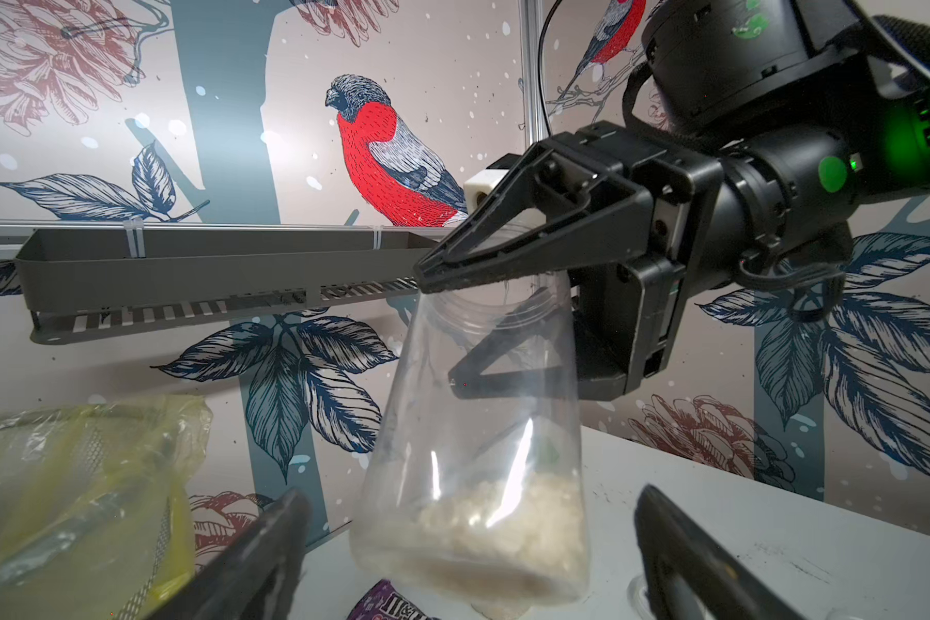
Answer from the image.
- Do we move right or left to line up with the purple sweet packet at pixel (389, 601)?
= left
- how about the purple sweet packet at pixel (389, 601), up or down from the tool axis in the gripper cam?
= down
- How far is the purple sweet packet at pixel (389, 601) beyond where the jaws currently end, along the gripper axis (inches)? Roughly is fine. Number only.
= 6
